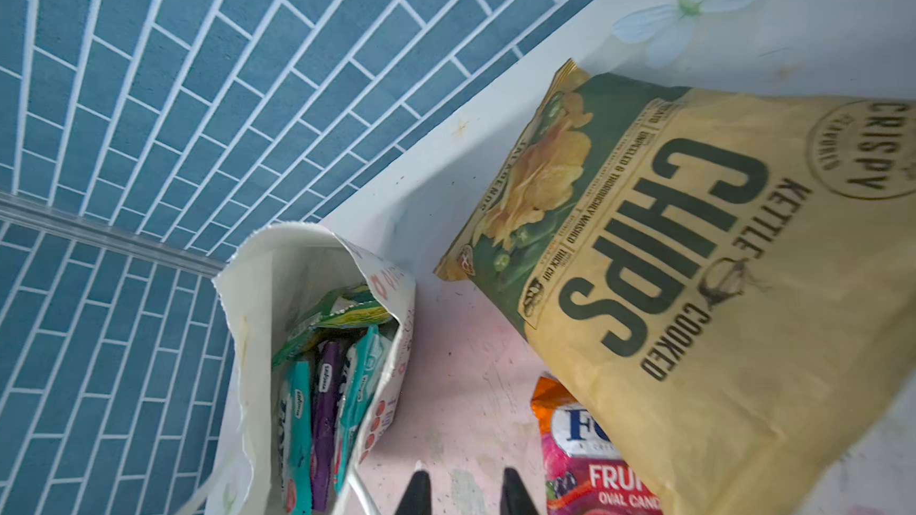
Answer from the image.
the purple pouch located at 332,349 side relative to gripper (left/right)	left
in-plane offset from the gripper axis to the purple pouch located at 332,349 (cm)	11.3 to the left / 11.1 down
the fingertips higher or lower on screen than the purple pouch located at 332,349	lower
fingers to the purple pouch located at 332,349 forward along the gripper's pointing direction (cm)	20.7
